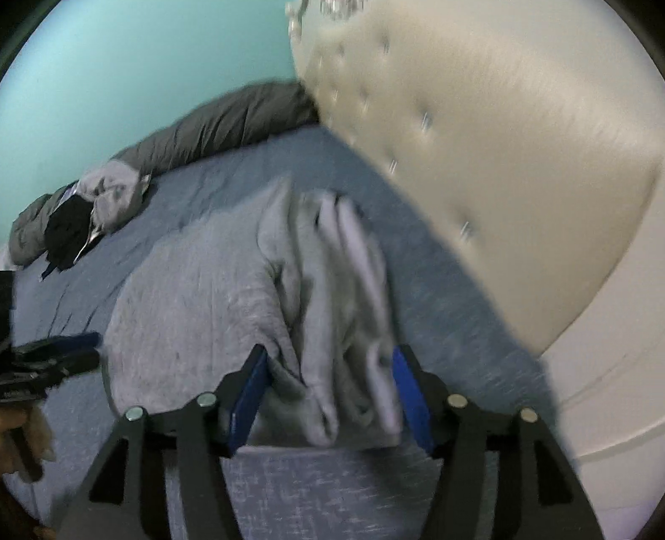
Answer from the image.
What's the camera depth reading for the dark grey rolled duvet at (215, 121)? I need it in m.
0.700 m
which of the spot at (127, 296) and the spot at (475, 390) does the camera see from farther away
the spot at (127, 296)
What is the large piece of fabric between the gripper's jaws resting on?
The bed
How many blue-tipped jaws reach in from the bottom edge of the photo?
There are two blue-tipped jaws.
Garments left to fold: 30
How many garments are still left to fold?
30 garments
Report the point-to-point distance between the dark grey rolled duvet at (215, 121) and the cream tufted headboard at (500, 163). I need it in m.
0.843 m
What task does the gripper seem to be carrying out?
Folding laundry
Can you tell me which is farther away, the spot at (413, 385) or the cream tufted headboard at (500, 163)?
the cream tufted headboard at (500, 163)
